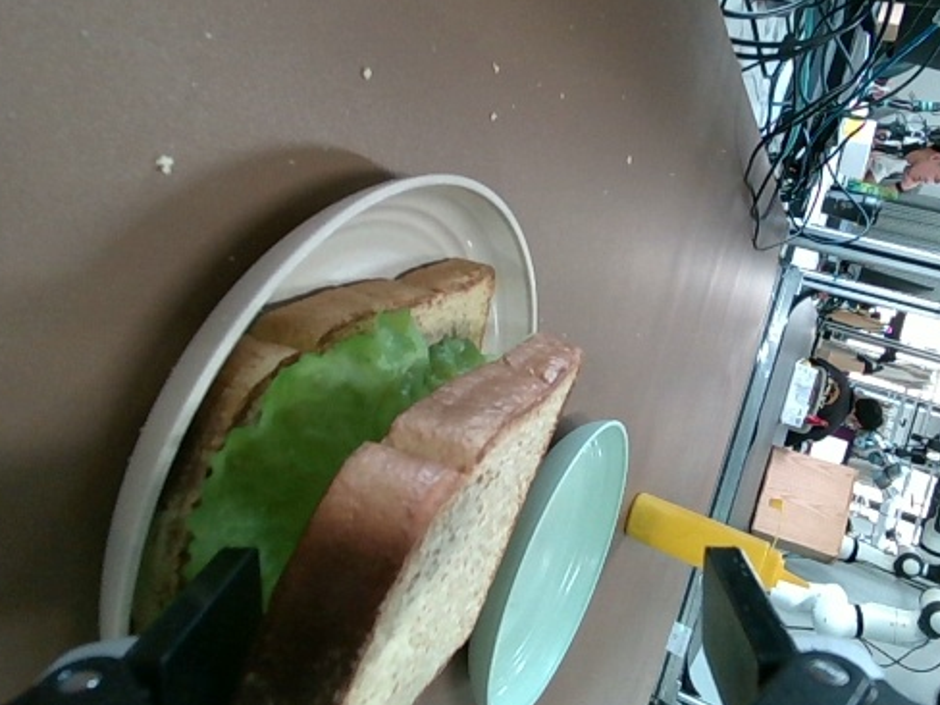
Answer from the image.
For alignment with the bread slice at (382, 590), would you move the gripper left or right?

Left.

